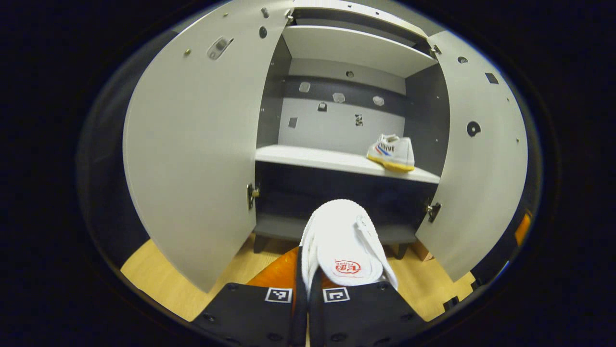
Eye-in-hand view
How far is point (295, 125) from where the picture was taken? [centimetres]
~56.0 cm
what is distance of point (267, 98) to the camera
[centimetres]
~35.7 cm
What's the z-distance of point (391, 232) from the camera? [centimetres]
~37.1 cm
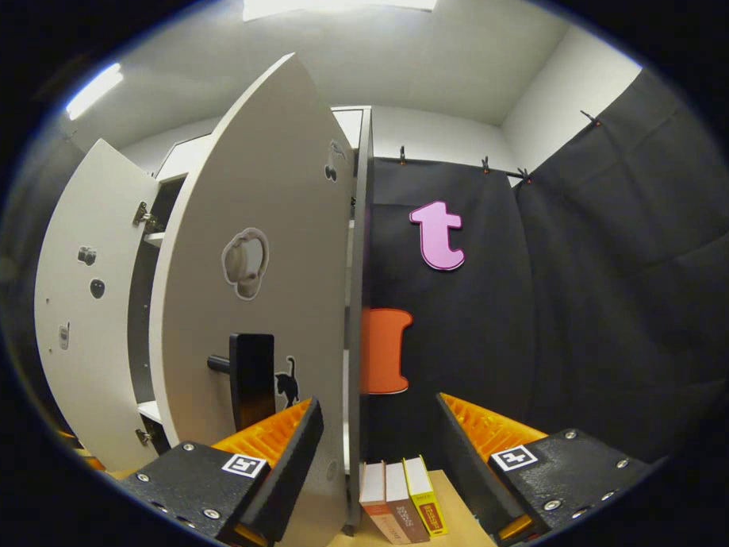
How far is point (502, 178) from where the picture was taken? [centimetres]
~91.6 cm
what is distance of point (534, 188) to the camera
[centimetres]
~81.2 cm
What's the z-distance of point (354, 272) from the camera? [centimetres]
~34.1 cm
